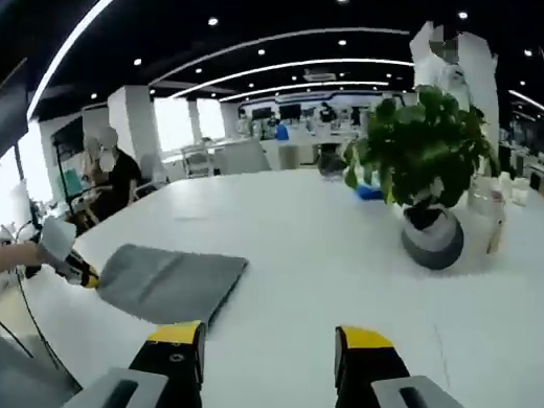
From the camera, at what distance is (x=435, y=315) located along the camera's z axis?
0.701ft

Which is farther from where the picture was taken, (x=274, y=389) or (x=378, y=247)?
(x=378, y=247)

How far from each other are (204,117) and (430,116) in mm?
5702

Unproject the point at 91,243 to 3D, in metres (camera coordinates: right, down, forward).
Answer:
(-0.684, 0.134, 0.624)

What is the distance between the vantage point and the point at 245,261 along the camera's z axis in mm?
412

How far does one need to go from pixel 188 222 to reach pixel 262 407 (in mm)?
598

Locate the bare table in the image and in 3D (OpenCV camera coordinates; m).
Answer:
(321, 270), at (0.087, 0.114, 0.365)

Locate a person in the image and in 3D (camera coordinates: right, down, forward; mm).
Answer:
(112, 174), at (-1663, -348, 1869)

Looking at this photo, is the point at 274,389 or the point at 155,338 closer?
the point at 155,338

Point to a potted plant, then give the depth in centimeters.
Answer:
(424, 160), 33.1 centimeters

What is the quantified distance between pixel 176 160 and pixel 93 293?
3132 mm

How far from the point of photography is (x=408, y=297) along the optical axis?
0.858 ft

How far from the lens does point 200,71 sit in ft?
13.191

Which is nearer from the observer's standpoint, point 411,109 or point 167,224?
point 411,109

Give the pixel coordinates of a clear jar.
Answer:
[482,201]

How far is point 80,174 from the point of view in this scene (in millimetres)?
1572

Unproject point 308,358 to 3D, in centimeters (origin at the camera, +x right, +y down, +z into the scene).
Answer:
(4.3, 17.7, 20.8)

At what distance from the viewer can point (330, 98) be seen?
5.360 metres

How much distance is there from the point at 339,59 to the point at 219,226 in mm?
4962

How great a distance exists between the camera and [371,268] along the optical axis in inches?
13.59

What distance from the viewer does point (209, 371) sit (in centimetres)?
19.8
